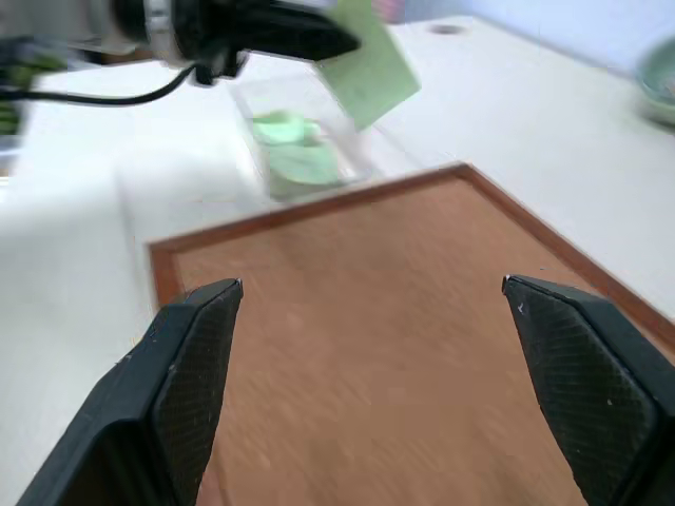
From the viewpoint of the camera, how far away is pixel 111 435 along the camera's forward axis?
0.181 ft

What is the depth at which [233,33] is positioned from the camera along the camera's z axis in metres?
0.232

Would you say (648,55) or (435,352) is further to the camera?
(648,55)

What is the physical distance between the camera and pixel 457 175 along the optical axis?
1.262ft

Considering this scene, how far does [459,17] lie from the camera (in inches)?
33.54

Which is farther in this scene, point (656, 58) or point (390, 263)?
point (656, 58)

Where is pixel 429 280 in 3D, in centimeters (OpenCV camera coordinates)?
(6.7, 1.9, 28.6)

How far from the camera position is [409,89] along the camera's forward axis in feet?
0.877

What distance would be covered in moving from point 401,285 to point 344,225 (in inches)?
2.98

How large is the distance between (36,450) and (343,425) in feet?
0.519

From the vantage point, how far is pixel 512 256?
0.303 metres

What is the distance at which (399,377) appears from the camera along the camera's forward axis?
232 millimetres

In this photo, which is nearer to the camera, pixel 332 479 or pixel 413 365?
pixel 332 479

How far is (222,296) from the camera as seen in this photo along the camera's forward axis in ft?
0.291

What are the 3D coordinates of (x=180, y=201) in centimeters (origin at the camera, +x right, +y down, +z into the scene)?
(-13.6, -4.6, 36.9)

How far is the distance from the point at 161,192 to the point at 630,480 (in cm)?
39.0

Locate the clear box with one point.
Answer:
(301, 148)

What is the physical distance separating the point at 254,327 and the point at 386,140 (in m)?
0.279
